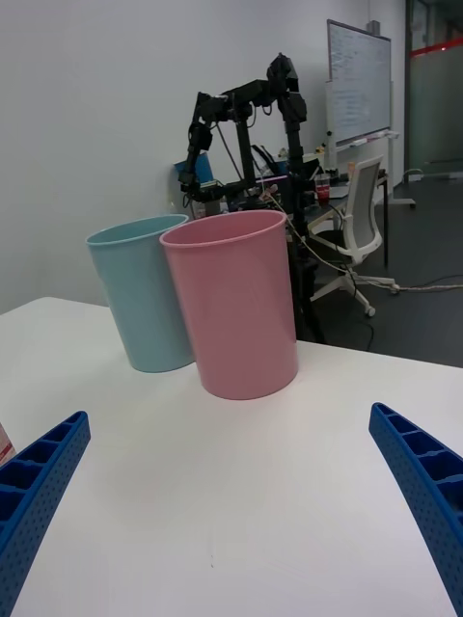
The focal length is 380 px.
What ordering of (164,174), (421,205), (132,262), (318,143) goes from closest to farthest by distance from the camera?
(132,262)
(164,174)
(318,143)
(421,205)

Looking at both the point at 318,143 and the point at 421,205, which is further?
the point at 421,205

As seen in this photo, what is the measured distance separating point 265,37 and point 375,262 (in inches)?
75.55

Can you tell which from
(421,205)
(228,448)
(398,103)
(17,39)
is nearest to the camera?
(228,448)

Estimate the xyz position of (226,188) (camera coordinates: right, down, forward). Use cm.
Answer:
(-0.4, -43.9, 135.3)

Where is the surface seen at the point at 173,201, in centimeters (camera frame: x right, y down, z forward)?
(-31.4, -63.9, 219.2)

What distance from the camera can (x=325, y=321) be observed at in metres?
2.40

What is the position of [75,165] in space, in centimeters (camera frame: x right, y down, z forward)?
(-69.1, -66.6, 171.4)

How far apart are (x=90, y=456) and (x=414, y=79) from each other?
7079 millimetres

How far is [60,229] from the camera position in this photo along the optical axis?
1.69 m

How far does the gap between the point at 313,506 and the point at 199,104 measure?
3.563 ft

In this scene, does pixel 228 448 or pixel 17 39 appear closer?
pixel 228 448

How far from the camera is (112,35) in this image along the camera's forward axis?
178.1cm

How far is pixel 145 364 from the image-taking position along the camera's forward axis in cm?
61.7

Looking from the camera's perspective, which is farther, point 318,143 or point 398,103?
point 398,103

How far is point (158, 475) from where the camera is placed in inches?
16.42

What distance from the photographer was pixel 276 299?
46.9cm

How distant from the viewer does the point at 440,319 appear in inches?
86.11

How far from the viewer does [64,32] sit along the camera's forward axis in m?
1.60

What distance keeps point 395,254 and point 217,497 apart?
3.32 meters

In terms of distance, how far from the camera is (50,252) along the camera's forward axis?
167.3 cm

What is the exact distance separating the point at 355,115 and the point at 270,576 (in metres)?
3.99

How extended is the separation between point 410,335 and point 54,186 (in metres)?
1.95
